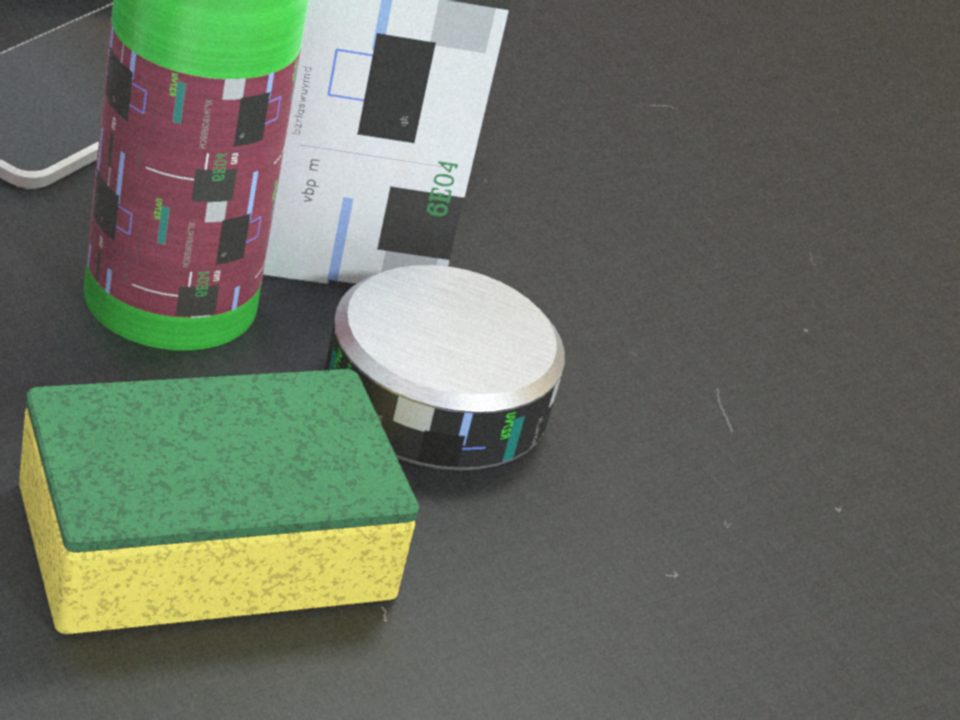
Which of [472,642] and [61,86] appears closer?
[472,642]

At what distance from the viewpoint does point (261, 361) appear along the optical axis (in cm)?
72.4

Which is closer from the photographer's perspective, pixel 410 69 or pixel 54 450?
pixel 54 450

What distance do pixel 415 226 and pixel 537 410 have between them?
104mm

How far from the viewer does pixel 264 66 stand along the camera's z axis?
658mm

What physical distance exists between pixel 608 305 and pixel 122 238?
0.209 m

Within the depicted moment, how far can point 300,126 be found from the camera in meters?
0.728

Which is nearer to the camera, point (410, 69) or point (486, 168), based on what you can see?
point (410, 69)

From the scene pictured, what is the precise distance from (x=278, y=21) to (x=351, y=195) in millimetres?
110

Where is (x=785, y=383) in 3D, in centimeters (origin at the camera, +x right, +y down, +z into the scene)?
(12.2, 0.9, 78.2)

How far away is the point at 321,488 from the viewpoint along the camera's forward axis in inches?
24.11

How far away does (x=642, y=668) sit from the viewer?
637 mm

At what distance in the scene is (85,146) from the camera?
2.626ft

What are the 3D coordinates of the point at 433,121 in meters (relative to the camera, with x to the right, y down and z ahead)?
(-0.017, -0.089, 0.729)

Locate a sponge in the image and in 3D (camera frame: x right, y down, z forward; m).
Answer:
(211,498), at (-0.082, 0.042, 0.598)

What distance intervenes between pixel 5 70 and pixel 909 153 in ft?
1.423

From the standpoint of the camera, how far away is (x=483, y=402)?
2.223 feet

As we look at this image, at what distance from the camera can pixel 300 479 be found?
61.4cm
